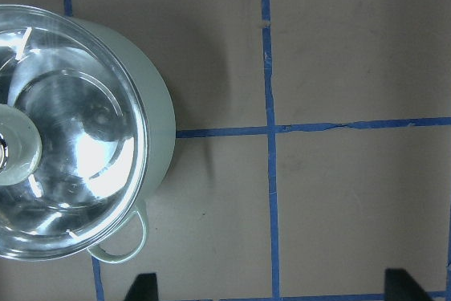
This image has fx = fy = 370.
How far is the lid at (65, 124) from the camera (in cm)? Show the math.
Real span ≈ 22.3 cm
Endpoints: (65, 18), (65, 254)
Span in the image = 254 − 18 = 236 px
Depth = focal length × real span / span in the image = 370 × 22.3 / 236 = 35.0 cm
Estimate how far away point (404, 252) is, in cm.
49.7
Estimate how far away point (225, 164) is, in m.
0.484
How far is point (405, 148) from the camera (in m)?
0.474
